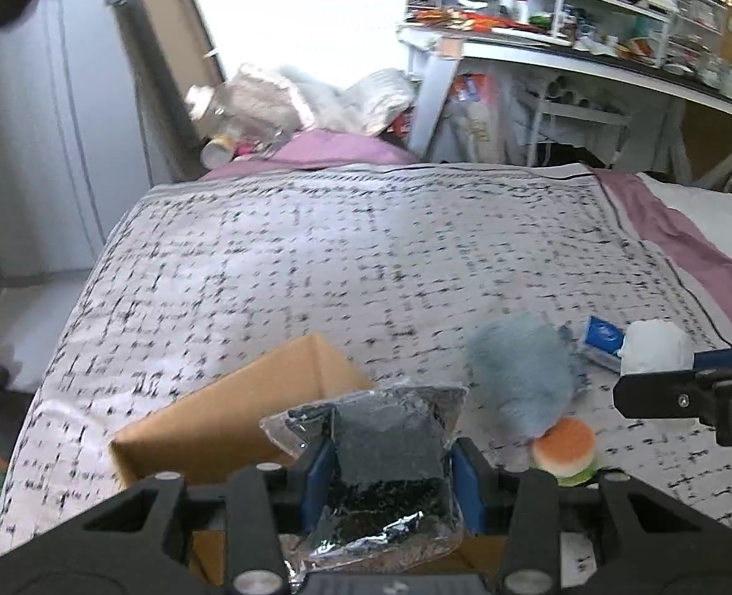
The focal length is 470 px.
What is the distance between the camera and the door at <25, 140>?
105.2 centimeters
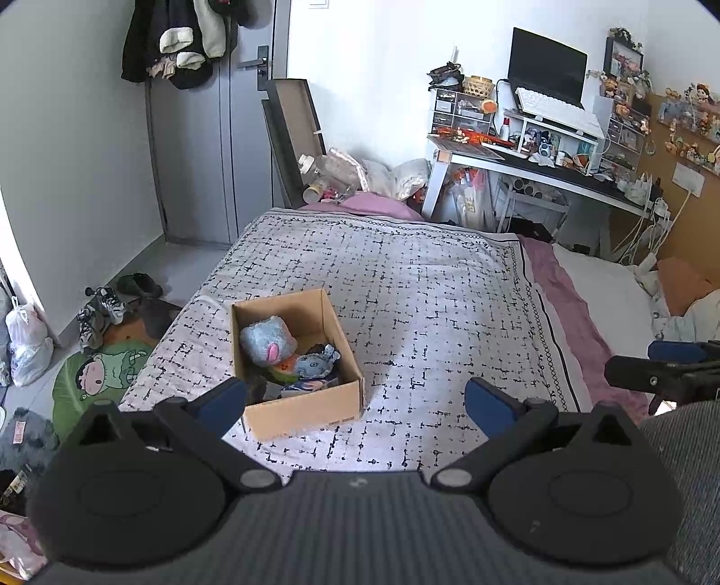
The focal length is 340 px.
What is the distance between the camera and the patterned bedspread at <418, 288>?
69.9 centimeters
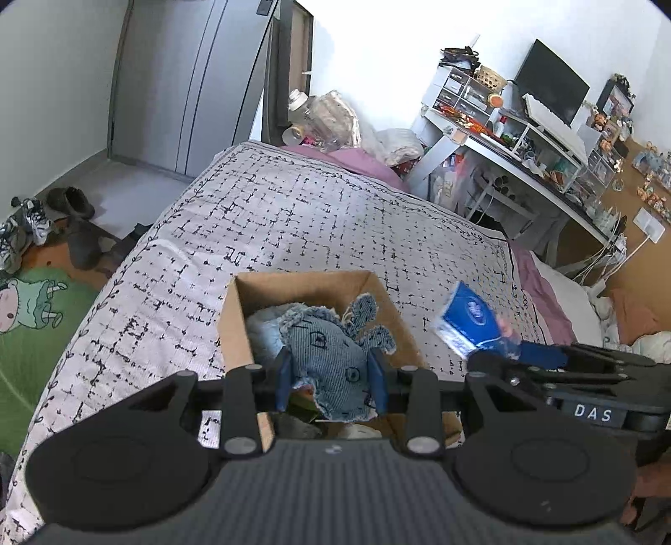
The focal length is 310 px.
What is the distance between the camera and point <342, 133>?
89.0 centimeters
